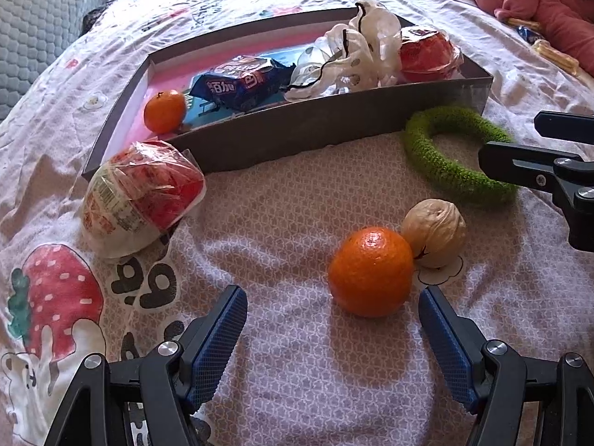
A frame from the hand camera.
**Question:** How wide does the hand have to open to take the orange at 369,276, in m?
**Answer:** Roughly 0.034 metres

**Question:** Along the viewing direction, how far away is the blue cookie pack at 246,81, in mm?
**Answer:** Roughly 182 millimetres

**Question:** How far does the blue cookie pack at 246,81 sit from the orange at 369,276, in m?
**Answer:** Roughly 0.159 metres

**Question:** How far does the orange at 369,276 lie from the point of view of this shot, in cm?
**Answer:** Roughly 10.7 centimetres

